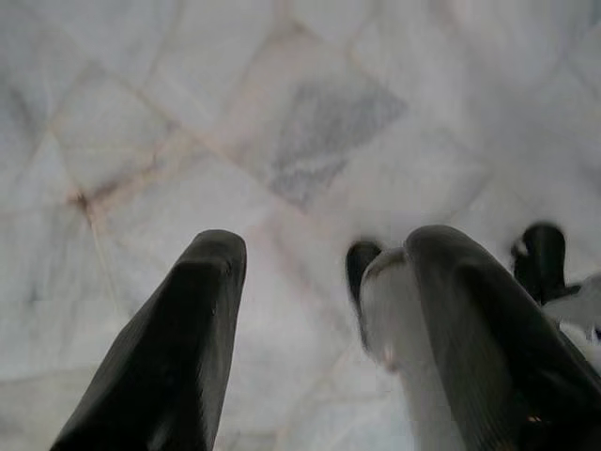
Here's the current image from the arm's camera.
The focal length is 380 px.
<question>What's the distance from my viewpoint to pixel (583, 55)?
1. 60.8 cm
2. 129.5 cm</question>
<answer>1</answer>
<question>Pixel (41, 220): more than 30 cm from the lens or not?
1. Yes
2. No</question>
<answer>1</answer>
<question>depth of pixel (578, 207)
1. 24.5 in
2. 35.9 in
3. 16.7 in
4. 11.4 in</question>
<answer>1</answer>
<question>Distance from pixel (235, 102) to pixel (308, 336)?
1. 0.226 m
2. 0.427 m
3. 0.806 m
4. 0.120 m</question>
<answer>2</answer>
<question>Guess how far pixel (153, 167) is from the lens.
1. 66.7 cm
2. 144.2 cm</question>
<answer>1</answer>
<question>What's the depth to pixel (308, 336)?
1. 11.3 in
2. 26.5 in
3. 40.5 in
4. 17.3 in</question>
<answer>2</answer>
